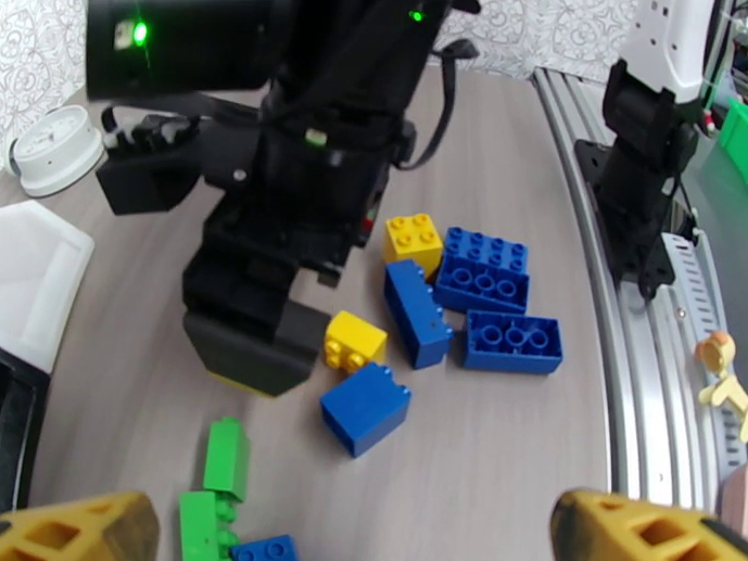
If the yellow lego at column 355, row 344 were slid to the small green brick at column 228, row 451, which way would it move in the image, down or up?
down

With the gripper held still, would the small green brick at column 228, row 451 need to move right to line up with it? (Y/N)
Y

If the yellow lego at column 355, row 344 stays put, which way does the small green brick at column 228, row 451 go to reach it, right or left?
right

